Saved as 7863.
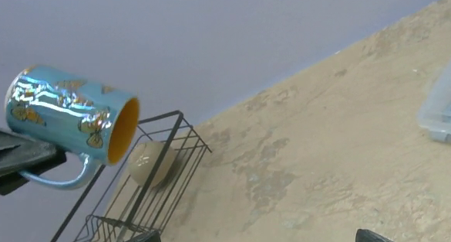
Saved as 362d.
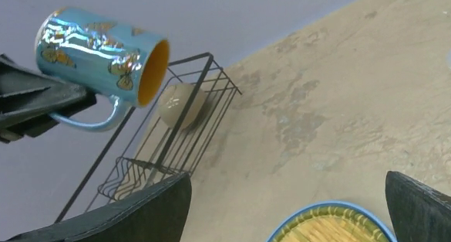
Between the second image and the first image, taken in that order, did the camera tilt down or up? up
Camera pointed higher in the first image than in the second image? yes
